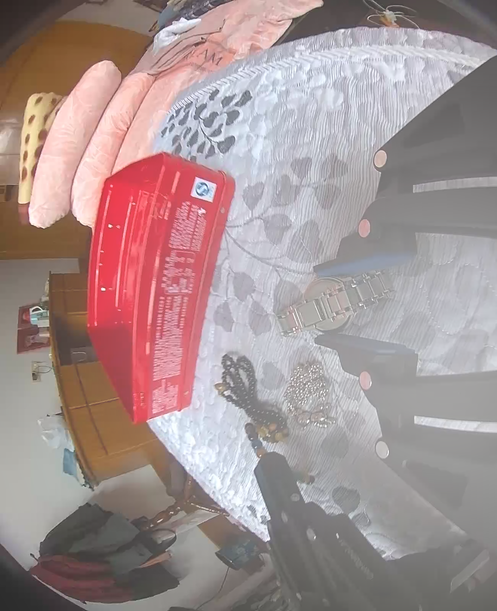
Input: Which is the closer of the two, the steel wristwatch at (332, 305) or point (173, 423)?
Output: steel wristwatch at (332, 305)
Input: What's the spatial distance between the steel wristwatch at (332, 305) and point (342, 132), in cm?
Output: 11.6
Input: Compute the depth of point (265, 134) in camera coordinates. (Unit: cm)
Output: 15.7
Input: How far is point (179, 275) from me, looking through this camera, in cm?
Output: 17.3
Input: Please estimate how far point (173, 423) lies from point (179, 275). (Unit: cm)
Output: 21.4
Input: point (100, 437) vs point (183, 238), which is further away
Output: point (100, 437)
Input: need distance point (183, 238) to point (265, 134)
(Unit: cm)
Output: 11.1
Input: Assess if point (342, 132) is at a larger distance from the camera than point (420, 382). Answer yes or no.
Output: yes
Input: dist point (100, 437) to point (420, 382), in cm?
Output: 163.3
